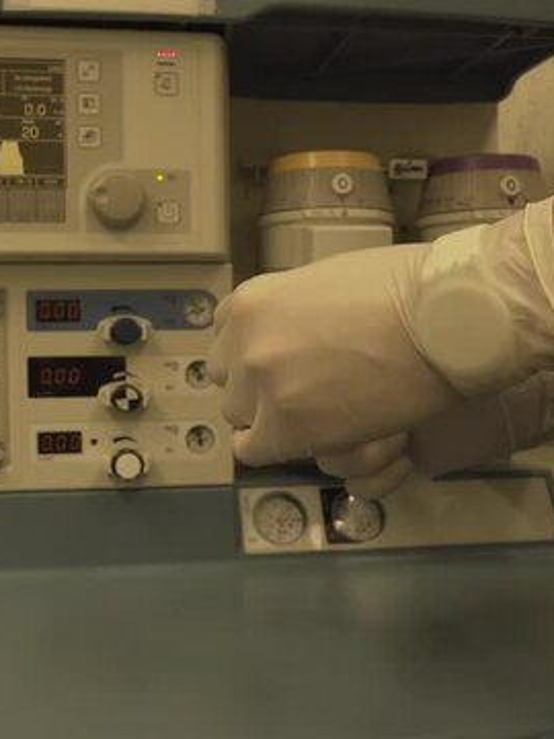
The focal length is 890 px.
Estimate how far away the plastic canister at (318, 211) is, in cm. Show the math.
Edges: (259, 219), (394, 219)
Physical size ≈ 14.1 cm
Size in the image = 394 − 259 = 135 px
Distance = focal length × physical size ÷ size in the image = 890 × 14.1 ÷ 135 = 93.0 cm
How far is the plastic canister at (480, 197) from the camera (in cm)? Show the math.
Edges: (414, 223), (545, 183)
Physical size ≈ 14.9 cm
Size in the image = √((545 − 414)² + (223 − 183)²) = 137 px
Distance = focal length × physical size ÷ size in the image = 890 × 14.9 ÷ 137 = 96.8 cm
